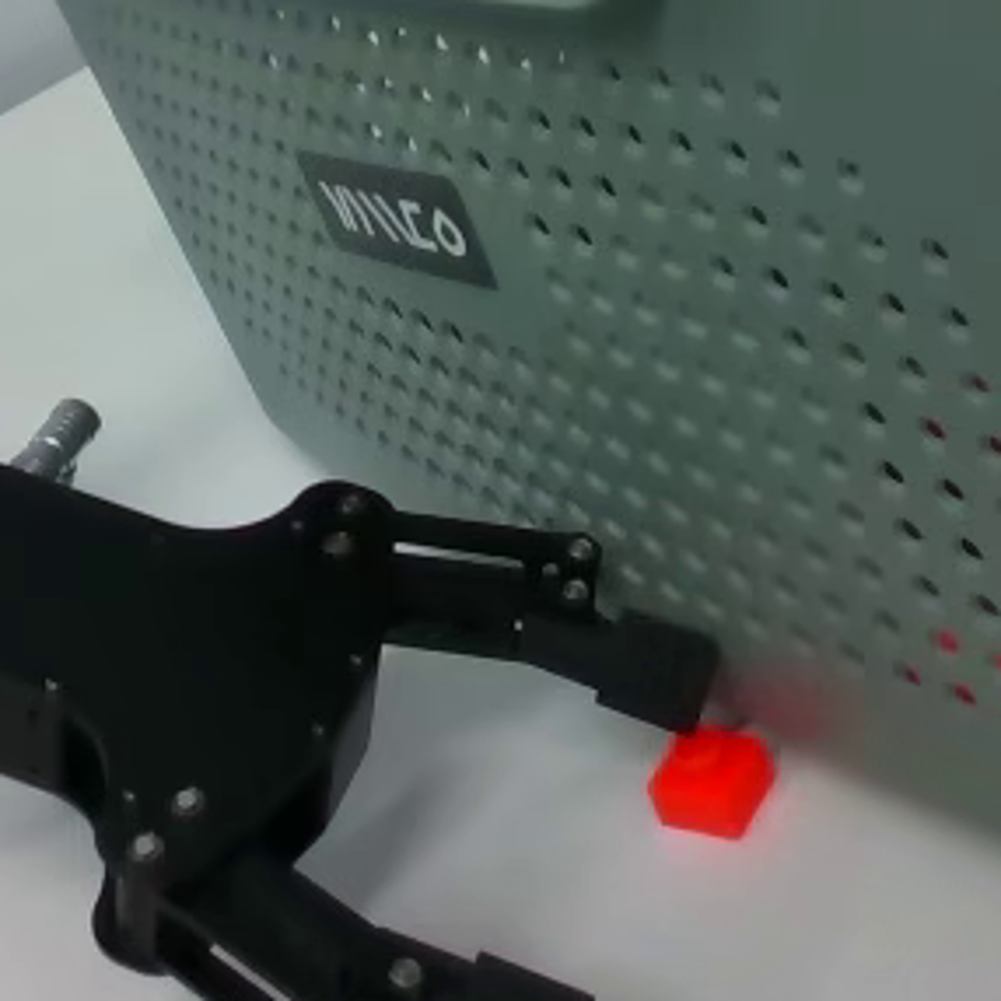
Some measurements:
Set the gripper width for the small red block near (708, 785): how wide is it in cm? Just the number. 1.8
Need the closer of the grey-green storage bin and the small red block near (708, 785) to the camera. grey-green storage bin
